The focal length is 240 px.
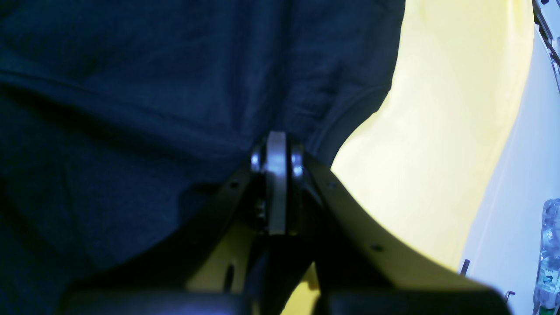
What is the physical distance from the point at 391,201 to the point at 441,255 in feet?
0.334

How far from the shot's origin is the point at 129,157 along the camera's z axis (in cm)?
13.5

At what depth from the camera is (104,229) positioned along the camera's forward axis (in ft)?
0.429

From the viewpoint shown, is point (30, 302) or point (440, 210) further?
point (440, 210)

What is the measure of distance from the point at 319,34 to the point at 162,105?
13.1 centimetres

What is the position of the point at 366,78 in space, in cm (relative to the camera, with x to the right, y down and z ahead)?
(7.6, -7.0, 21.2)

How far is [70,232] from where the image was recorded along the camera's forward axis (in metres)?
0.125

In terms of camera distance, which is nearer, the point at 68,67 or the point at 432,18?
the point at 68,67

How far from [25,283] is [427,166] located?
316 mm

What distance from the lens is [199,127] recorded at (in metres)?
0.144

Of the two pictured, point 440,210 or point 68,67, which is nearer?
point 68,67

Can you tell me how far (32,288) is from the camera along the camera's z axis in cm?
11.8

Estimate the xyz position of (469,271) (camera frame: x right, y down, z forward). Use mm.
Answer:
(227, 137, 286)

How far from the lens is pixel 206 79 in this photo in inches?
6.06

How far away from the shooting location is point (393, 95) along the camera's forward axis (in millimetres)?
227

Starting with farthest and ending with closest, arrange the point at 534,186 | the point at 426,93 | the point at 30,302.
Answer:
the point at 534,186 → the point at 426,93 → the point at 30,302

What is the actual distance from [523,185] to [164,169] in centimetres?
47.9

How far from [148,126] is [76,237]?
0.070 metres

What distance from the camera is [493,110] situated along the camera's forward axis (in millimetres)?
310

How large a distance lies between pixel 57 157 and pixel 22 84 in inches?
1.47

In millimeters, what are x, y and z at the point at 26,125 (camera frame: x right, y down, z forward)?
(-126, -16, 117)

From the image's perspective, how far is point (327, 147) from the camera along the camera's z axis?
19.4 centimetres

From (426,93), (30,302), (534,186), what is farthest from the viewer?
(534,186)
